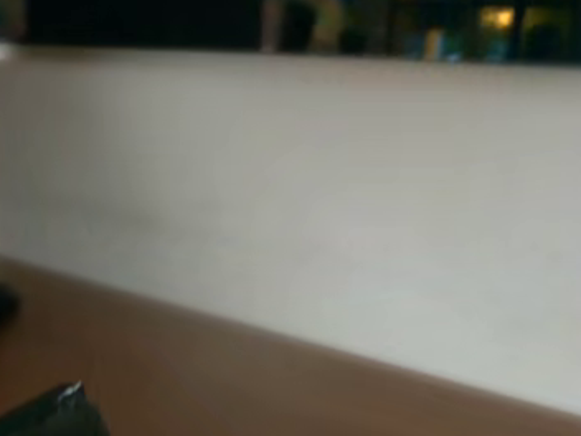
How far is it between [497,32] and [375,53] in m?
0.165

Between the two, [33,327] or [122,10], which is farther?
[122,10]

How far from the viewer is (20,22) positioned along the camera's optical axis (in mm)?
1064

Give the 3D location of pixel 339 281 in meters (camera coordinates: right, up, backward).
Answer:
(0.067, -0.085, -0.721)

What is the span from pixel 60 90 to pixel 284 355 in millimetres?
575

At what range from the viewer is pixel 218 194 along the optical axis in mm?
794

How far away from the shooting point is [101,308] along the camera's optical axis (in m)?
0.847

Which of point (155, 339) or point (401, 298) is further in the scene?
point (155, 339)

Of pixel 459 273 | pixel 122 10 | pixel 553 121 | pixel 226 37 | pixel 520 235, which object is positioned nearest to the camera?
pixel 553 121

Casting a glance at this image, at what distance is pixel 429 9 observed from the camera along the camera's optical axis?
68.6cm

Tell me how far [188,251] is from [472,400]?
0.464 meters

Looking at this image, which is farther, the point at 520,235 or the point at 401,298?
the point at 401,298

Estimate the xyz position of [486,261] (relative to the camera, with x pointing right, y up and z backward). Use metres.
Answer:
(0.232, -0.052, -0.616)

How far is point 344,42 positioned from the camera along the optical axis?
2.472ft

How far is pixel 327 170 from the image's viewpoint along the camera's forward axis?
0.700 metres

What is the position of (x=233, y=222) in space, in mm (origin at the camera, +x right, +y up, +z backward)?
(-80, -6, -791)

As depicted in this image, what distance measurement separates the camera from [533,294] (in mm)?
595

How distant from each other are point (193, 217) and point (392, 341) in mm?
346

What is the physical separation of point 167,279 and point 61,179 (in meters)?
0.267

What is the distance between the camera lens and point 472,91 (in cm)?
58.9

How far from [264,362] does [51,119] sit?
56.0 cm

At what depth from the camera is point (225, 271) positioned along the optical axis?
2.672 ft

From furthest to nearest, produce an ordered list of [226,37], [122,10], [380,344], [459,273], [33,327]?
[122,10] > [226,37] > [33,327] > [380,344] > [459,273]
